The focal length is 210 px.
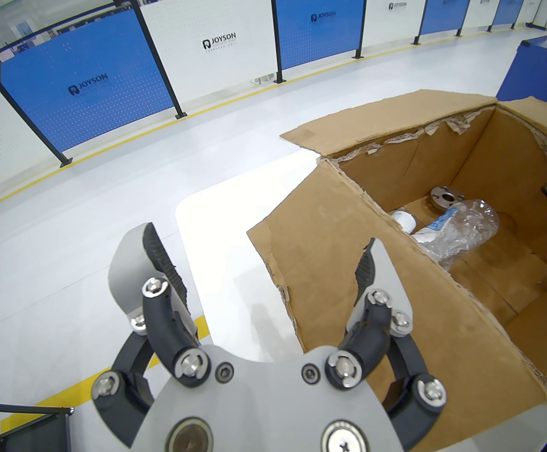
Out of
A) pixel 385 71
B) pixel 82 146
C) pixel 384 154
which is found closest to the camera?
pixel 384 154

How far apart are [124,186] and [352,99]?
2.46 meters

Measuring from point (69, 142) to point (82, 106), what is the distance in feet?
1.43

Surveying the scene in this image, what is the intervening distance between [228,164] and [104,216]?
3.423 ft

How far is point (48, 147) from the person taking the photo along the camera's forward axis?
6.697ft

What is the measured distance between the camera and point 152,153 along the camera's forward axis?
6.593 feet

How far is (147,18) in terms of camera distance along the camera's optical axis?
5.858ft

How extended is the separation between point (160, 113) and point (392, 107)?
2888 millimetres

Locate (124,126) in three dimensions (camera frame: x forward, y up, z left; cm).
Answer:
(230.4, 121.8, 165.0)

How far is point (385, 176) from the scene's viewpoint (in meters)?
0.28

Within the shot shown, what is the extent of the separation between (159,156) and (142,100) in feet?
2.87

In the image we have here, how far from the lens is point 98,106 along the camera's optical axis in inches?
80.82

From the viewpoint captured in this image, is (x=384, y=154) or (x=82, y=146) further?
(x=82, y=146)

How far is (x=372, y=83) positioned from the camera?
7.883 feet

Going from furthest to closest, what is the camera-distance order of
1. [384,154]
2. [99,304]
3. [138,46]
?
[138,46] > [99,304] > [384,154]

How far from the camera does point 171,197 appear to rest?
154.5cm

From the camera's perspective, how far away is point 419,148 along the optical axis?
26.7 centimetres

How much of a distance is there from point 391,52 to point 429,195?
4401 mm

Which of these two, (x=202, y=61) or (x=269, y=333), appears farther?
(x=202, y=61)

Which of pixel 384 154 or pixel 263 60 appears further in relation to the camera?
pixel 263 60

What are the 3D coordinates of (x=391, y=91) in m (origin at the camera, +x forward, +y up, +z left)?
(2.219, 1.581, -1.430)

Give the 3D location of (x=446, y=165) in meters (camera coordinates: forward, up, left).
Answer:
(0.322, 0.107, -0.299)

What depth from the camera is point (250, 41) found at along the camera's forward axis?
233.2 centimetres
